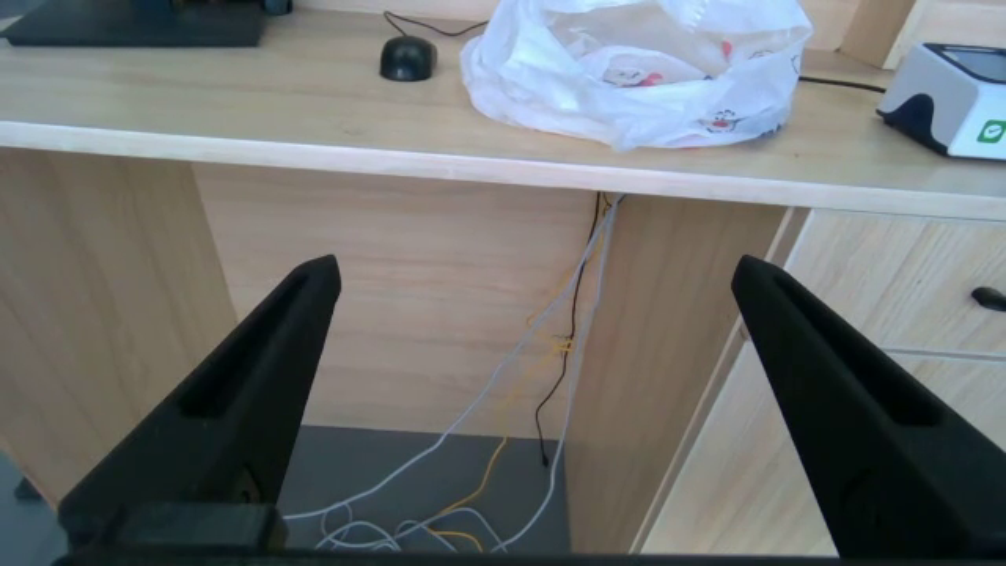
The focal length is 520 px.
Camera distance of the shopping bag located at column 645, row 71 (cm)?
50.3 centimetres.

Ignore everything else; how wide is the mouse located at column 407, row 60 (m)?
0.054 metres.

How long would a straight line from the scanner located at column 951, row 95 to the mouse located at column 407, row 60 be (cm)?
47.0 centimetres.

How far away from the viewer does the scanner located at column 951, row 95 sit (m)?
0.413 metres.

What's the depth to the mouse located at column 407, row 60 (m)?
0.496 metres.

